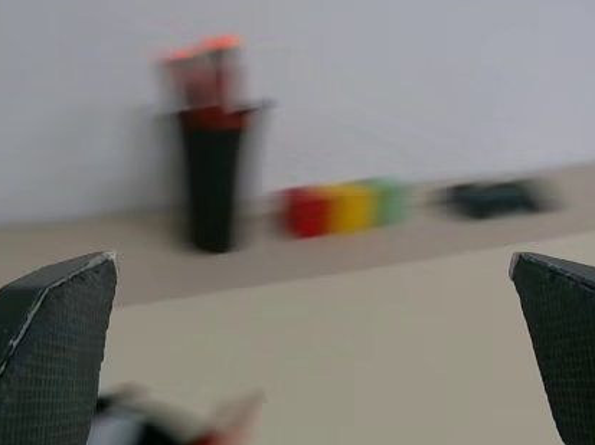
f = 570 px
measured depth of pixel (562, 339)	3.5 inches.
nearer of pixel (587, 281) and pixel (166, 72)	Pixel (587, 281).
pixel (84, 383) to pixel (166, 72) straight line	19.6 inches.
